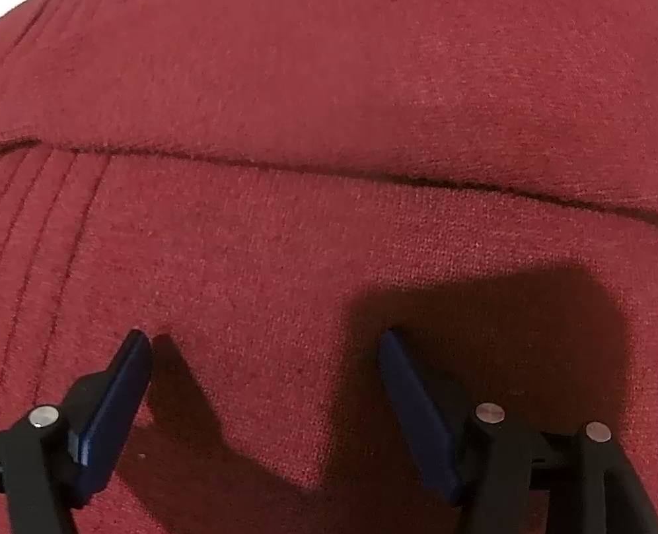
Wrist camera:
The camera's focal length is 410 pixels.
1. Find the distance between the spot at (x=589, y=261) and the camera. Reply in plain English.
Its depth is about 109 mm.
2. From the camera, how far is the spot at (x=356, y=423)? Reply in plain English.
I'd estimate 108 mm.
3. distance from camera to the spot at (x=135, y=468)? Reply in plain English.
I'd estimate 110 mm.
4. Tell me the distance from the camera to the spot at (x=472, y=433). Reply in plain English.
Depth: 75 mm.
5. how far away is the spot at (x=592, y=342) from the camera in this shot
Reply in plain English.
It's roughly 102 mm from the lens.
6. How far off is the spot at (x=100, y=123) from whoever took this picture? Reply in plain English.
I'd say 153 mm.
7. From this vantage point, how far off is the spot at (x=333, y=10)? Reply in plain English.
Its depth is about 156 mm.
